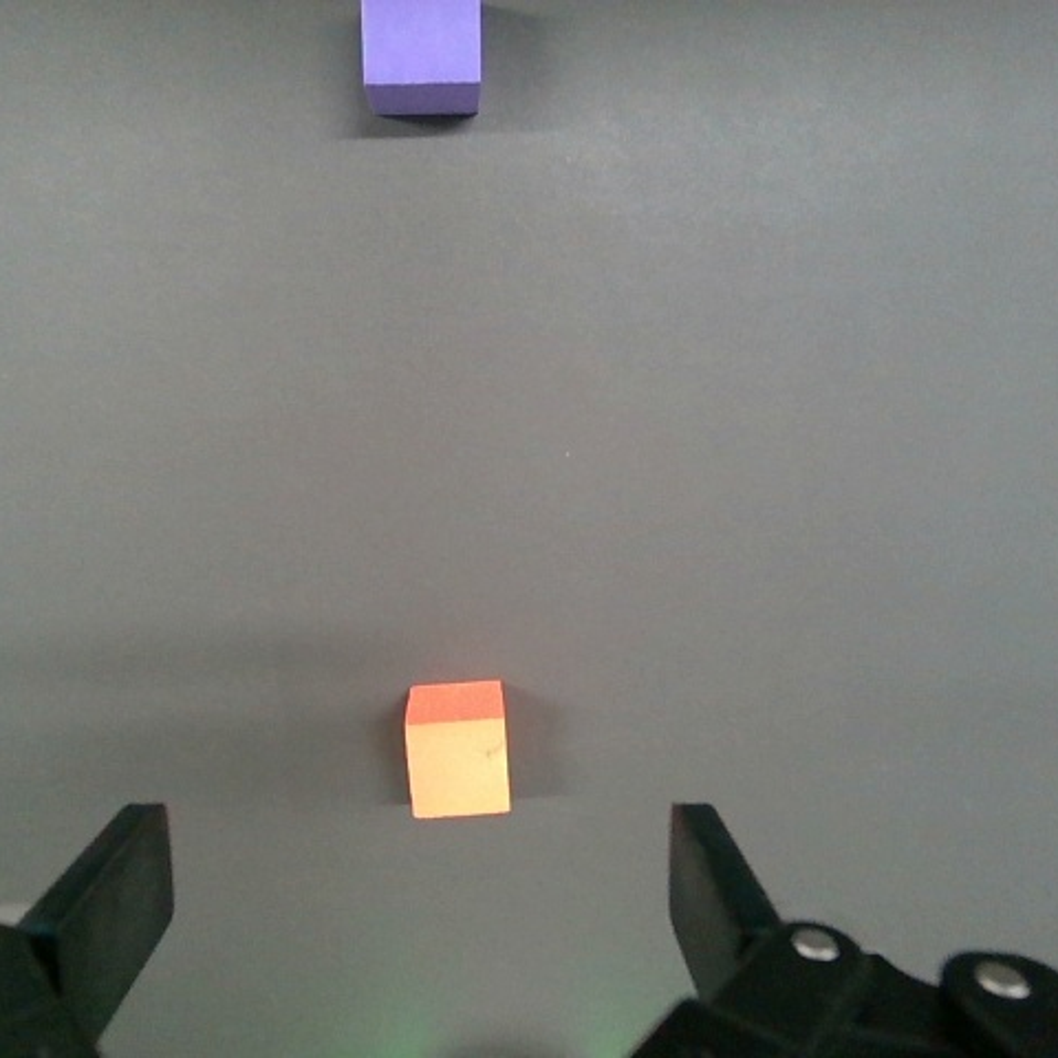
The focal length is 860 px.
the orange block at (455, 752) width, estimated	6.2 cm.
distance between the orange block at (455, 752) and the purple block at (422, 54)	39.0 cm.
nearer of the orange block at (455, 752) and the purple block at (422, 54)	The purple block.
